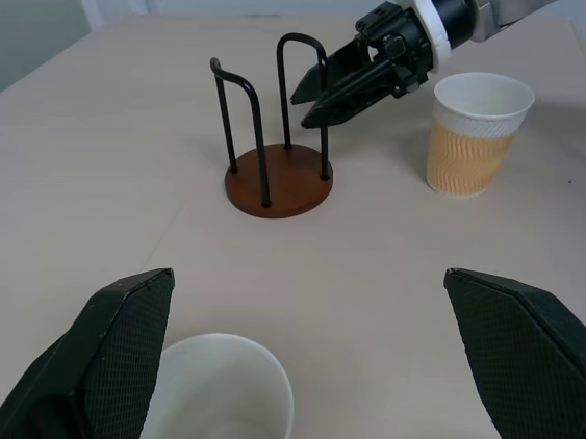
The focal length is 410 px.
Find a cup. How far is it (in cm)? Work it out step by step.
Pixel: (506, 99)
Edge pixels: (473, 195), (486, 73)
Span in pixels = √((486 - 473)² + (195 - 73)²) = 123 px
Physical span ≈ 9.9 cm
Distance = focal length · physical span / span in pixels = 410 · 9.9 / 123 = 33.0 cm
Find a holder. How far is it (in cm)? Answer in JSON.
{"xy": [277, 181], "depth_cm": 39.0}
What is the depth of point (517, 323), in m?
0.074
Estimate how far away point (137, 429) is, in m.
0.079
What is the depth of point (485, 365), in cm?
8.5
